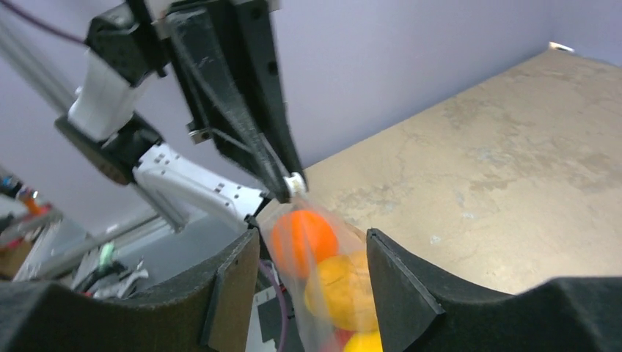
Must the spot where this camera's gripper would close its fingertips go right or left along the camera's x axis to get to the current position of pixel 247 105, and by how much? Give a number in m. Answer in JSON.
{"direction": "left", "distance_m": 0.044}

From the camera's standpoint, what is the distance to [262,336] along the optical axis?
487mm

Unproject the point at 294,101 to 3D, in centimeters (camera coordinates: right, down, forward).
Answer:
(-5.0, -17.6, 71.3)

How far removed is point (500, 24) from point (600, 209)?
19.76 inches

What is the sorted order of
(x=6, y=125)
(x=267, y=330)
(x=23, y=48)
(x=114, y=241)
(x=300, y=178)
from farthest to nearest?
(x=114, y=241), (x=6, y=125), (x=23, y=48), (x=267, y=330), (x=300, y=178)

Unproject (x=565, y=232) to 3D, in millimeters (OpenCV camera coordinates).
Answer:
(349, 74, 441)

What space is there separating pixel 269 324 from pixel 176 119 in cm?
45.4

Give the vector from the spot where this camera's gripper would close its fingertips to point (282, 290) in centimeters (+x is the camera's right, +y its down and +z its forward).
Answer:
(-5.6, 15.5, 37.8)

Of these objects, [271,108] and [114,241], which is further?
[114,241]

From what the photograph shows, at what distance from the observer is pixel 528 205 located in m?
0.492

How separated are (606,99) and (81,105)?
0.873 m

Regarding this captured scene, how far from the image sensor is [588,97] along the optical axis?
611mm

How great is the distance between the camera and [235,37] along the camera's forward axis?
0.639 feet

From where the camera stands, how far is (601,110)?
0.575 m

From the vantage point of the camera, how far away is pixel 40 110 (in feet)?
2.278

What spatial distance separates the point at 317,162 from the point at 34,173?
0.703 m

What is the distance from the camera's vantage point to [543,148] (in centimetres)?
56.2

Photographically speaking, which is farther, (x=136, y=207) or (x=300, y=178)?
(x=136, y=207)

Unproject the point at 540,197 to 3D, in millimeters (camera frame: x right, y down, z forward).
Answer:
(351, 27, 494)

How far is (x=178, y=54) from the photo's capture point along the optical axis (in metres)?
0.199

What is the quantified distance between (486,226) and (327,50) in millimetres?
459

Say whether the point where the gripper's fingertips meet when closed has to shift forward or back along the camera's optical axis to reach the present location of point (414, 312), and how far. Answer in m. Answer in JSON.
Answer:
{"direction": "back", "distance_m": 0.071}

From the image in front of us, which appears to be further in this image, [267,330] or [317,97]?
[317,97]

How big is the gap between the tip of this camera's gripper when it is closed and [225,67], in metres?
0.116

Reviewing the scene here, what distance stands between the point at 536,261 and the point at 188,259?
24.88 inches

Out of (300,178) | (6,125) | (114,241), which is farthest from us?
(114,241)

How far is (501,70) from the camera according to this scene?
0.809 meters
